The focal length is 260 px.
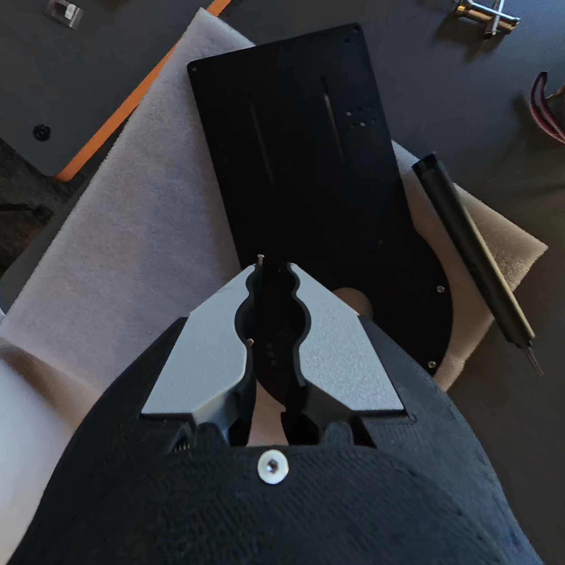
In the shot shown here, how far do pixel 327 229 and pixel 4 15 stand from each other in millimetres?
824

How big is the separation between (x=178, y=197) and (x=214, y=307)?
125 millimetres

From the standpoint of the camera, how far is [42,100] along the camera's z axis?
0.513 m

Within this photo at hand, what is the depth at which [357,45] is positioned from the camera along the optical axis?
7.55 inches

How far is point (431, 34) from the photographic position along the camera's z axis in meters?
0.200

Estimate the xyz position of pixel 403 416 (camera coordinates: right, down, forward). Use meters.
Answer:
(0.030, 0.033, 0.063)

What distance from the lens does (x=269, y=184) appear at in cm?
18.6

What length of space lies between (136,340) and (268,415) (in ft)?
0.377

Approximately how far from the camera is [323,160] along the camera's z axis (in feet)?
0.620

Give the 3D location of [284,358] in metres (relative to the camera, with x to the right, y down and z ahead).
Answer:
(0.001, 0.055, 0.184)

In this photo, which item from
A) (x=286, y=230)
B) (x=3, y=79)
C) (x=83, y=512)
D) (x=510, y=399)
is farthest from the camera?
(x=3, y=79)

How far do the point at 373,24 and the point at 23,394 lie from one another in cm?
37.9

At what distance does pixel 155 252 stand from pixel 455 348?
0.793ft

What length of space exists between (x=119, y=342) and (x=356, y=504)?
0.196 meters

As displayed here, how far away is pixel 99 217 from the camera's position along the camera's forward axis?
7.26 inches

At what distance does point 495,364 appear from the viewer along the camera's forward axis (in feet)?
0.681

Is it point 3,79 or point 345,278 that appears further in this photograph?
point 3,79

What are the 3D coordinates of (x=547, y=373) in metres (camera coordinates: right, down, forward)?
(0.214, 0.074, 0.210)

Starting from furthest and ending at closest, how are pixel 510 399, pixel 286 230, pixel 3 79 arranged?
pixel 3 79 > pixel 510 399 > pixel 286 230

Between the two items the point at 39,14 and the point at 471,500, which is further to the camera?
the point at 39,14

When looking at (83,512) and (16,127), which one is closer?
(83,512)

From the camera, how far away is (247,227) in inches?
7.28

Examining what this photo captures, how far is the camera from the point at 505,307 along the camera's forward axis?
189mm
